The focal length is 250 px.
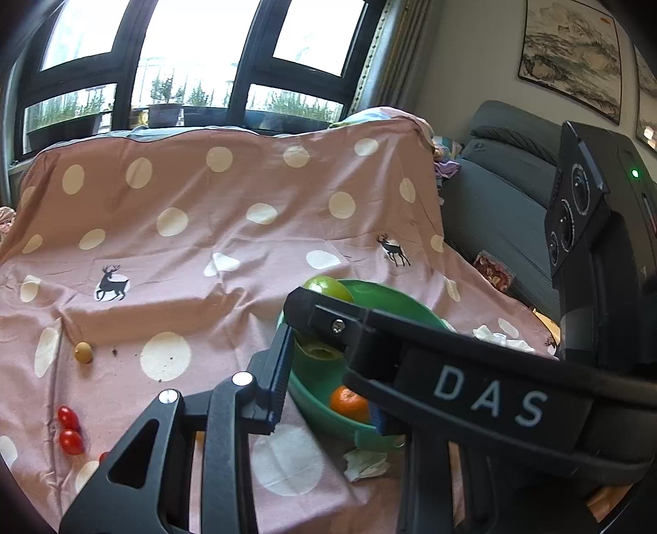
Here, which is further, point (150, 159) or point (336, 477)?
point (150, 159)

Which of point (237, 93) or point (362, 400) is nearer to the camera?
point (362, 400)

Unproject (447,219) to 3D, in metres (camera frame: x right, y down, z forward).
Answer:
(0.369, -0.156, 0.719)

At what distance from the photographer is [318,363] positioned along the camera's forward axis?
11.54 inches

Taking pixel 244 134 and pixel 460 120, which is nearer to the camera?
pixel 244 134

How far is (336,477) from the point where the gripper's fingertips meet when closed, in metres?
0.14

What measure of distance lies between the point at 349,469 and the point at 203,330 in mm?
236

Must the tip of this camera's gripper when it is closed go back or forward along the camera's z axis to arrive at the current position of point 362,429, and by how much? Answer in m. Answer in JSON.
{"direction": "forward", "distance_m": 0.030}

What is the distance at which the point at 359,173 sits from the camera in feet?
2.05

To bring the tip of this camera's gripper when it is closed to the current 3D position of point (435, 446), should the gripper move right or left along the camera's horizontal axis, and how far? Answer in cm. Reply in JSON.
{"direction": "right", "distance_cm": 2.8}

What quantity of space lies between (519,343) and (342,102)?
4.804ft

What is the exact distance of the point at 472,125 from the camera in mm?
843

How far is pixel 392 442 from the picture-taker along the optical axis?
15.7 cm

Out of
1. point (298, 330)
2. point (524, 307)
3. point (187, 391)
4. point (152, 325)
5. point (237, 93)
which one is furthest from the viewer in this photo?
point (237, 93)

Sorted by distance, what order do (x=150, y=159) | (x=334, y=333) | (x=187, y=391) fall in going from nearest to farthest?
(x=334, y=333) < (x=187, y=391) < (x=150, y=159)

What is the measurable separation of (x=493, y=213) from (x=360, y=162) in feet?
1.47

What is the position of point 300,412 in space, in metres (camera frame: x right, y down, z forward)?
(-0.027, 0.135, 0.209)

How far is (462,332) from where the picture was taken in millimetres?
426

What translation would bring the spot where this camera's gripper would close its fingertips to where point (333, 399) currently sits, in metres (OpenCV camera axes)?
(0.004, 0.097, 0.099)

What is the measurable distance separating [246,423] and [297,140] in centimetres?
68.4

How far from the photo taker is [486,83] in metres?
0.82

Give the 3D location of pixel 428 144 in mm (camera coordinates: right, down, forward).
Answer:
(291, -366, 636)

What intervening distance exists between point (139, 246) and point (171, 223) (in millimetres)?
83

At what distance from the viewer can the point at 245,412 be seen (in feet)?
0.22

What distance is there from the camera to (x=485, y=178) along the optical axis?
729 millimetres

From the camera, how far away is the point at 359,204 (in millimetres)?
617

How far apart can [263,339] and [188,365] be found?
98 mm
